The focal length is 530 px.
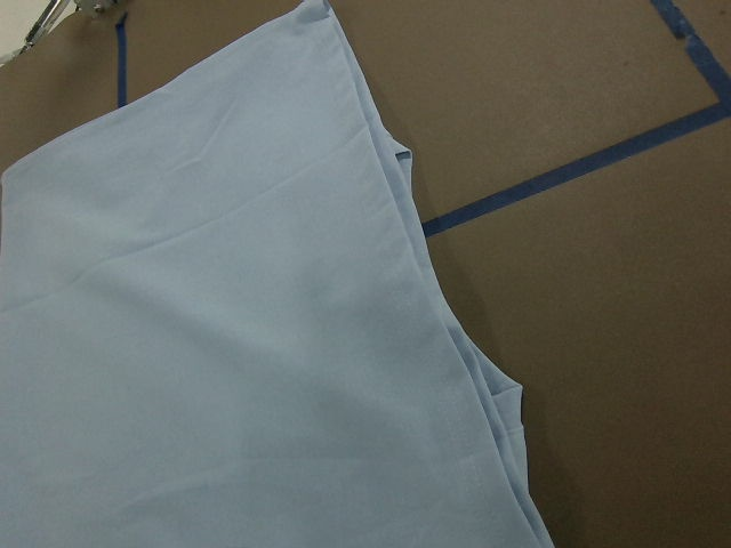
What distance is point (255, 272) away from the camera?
346 mm

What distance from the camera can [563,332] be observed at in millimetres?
261

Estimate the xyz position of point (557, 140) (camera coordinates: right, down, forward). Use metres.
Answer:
(0.108, -0.075, 0.300)

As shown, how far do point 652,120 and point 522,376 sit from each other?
6.09 inches

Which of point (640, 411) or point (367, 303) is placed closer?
point (640, 411)

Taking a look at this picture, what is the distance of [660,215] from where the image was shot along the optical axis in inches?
10.38

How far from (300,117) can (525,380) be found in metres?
0.241

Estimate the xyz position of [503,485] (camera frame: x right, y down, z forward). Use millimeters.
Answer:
(63, 99, 244)

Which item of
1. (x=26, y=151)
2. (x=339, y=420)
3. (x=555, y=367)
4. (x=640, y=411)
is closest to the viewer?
(x=640, y=411)

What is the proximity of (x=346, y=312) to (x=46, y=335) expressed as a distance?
24.9 cm

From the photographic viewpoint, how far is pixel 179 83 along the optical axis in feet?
1.482

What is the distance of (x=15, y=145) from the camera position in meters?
0.518

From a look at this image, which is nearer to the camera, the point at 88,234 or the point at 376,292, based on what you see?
the point at 376,292

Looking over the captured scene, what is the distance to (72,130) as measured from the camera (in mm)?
487

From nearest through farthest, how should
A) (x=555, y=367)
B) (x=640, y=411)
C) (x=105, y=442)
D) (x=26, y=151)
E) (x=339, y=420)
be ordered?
(x=640, y=411), (x=555, y=367), (x=339, y=420), (x=105, y=442), (x=26, y=151)

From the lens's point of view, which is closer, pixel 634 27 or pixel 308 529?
pixel 308 529

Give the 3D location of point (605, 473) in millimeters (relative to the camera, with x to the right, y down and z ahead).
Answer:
(105, 89, 233)

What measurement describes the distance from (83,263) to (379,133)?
0.253 meters

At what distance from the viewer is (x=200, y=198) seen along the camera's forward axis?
391mm

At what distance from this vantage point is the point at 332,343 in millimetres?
304

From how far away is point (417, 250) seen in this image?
1.001 feet

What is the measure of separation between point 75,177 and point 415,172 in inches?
12.26

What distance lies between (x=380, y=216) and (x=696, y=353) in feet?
0.576
